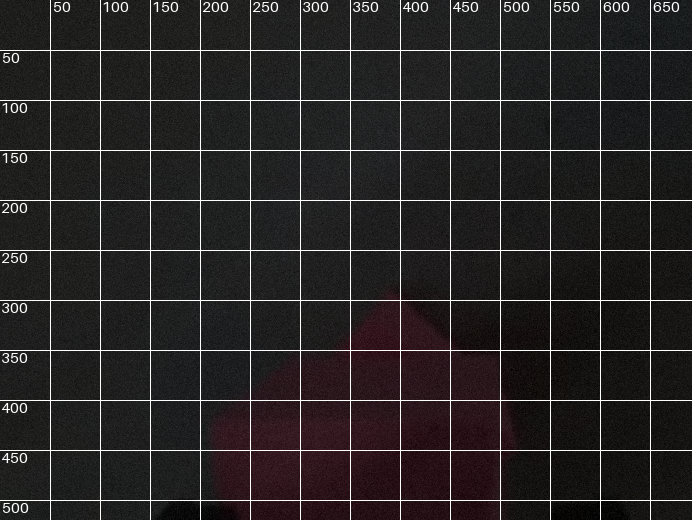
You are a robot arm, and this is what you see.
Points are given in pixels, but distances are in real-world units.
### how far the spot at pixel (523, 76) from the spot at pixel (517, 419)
Close to 4.9 inches.

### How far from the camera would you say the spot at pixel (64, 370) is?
It's 11.3 inches away.

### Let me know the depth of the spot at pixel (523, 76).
That's 10.0 inches.

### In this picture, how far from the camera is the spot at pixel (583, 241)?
It's about 10.1 inches away.

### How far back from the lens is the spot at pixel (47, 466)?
That's 11.4 inches.

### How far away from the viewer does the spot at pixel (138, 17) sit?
Depth: 10.7 inches.

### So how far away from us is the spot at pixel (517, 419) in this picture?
Looks like 10.4 inches.

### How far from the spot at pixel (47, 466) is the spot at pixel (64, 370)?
Roughly 1.5 inches in a straight line.

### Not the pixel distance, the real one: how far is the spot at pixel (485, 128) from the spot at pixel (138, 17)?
Roughly 5.1 inches.

